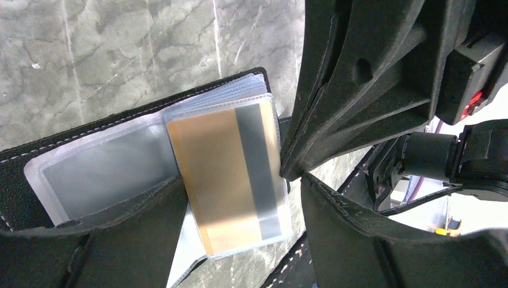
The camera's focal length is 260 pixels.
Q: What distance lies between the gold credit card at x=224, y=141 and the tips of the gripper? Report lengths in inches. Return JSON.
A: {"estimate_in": 1.0}
